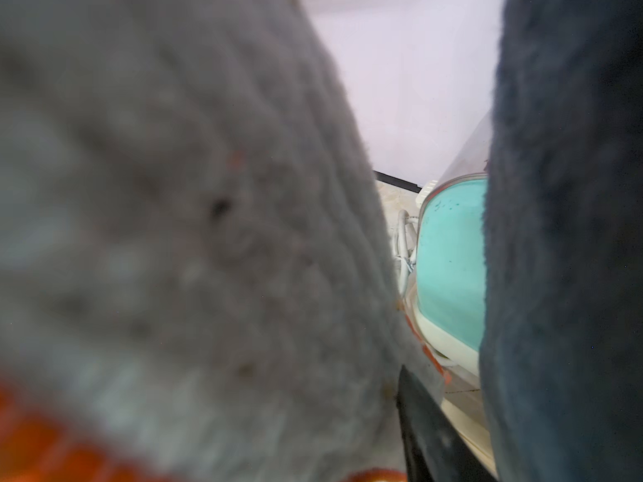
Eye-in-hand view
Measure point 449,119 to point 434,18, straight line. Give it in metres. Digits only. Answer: 0.115
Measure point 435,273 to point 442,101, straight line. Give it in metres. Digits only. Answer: 0.262
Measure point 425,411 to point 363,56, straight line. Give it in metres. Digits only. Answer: 0.451
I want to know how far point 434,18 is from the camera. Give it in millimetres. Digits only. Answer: 316
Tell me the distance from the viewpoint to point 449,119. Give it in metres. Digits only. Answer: 0.375
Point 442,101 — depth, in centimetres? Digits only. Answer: 36.7
